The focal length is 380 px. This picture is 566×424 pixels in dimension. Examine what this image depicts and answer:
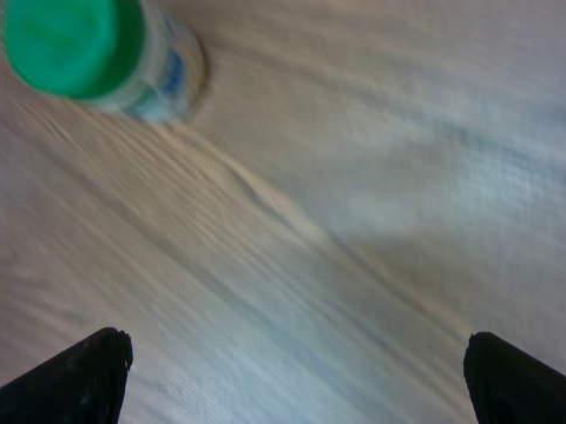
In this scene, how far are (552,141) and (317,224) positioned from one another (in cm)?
13.2

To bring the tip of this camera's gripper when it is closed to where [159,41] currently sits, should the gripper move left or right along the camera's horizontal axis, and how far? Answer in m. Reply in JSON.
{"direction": "left", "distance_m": 0.069}

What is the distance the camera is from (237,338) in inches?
9.91

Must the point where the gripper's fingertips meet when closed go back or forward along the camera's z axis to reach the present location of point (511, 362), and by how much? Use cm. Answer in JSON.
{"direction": "back", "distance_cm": 2.1}

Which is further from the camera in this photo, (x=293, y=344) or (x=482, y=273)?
(x=293, y=344)

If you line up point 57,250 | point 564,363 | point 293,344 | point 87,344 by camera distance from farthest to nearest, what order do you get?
1. point 57,250
2. point 293,344
3. point 564,363
4. point 87,344

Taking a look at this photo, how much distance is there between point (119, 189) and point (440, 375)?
242 mm

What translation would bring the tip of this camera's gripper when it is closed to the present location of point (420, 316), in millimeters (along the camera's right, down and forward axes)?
(73, 25, 117)

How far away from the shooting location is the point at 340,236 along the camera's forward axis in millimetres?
226

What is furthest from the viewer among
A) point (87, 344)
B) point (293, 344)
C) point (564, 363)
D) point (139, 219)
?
point (139, 219)

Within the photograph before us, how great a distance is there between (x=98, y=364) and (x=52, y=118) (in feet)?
0.896

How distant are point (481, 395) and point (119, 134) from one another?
268mm

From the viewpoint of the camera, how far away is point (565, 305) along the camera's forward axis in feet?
0.614

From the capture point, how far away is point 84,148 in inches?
11.34

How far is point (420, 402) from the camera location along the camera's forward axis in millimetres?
214

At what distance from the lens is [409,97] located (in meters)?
0.209

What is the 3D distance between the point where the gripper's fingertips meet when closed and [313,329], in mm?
145

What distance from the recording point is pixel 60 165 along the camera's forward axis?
29.6cm

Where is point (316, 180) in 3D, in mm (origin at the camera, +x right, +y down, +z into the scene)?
(21, -19, 230)

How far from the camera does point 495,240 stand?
19.7 cm

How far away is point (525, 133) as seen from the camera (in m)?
0.190

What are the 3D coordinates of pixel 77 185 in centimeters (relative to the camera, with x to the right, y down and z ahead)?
(-15.2, -2.0, 29.2)

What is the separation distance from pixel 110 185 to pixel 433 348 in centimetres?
24.0

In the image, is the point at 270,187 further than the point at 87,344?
Yes

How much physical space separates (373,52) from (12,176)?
29.0 cm

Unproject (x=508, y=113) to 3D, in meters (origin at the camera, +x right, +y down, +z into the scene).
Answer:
(0.119, -0.052, 0.193)

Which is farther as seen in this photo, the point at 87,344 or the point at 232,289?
the point at 232,289
